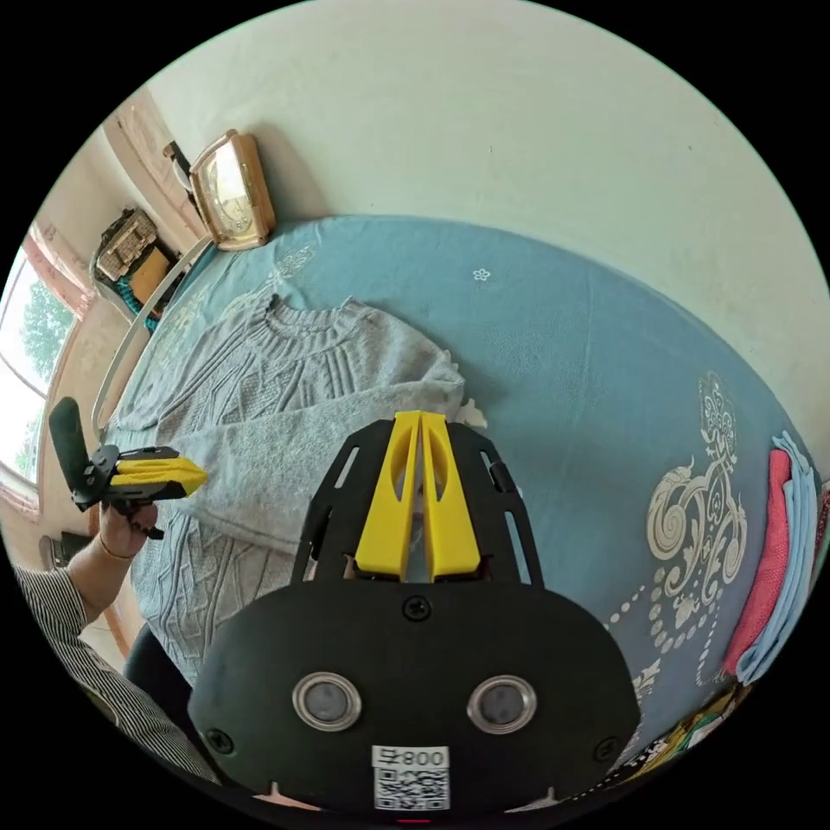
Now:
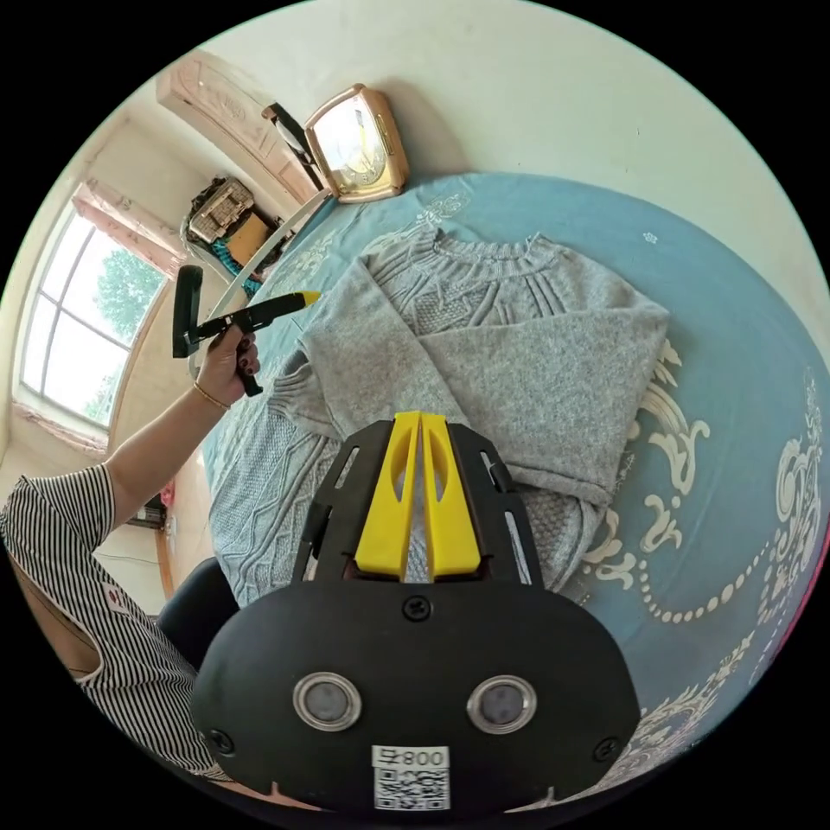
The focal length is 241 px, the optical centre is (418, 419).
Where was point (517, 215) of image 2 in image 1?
[347, 271]
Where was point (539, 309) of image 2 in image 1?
[333, 389]
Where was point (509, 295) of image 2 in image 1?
[311, 374]
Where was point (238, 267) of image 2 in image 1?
[139, 306]
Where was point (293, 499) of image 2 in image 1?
[179, 566]
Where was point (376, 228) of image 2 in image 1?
[237, 286]
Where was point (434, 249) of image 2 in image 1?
[266, 320]
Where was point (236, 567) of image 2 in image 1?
[159, 626]
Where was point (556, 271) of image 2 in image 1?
[355, 342]
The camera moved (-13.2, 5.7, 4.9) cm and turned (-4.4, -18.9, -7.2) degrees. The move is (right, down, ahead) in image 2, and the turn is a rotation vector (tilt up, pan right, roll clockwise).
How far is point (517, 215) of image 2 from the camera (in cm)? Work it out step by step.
Same point in image 1: (347, 271)
Lens distortion: too large to triangulate
Depth by eye ≈ 29.2 cm
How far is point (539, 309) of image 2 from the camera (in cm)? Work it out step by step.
Same point in image 1: (333, 389)
Lens distortion: too large to triangulate
Depth by eye ≈ 22.6 cm
